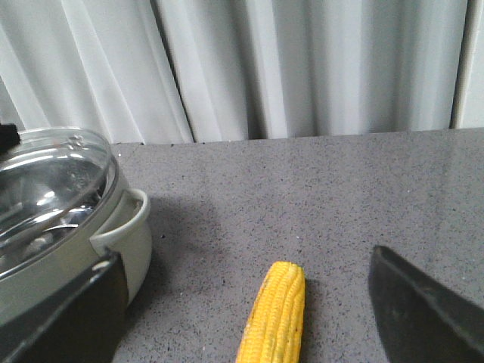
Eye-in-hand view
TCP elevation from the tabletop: 235 mm
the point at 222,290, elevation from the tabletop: 0 mm
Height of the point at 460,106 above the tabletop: 35 mm
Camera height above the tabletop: 326 mm
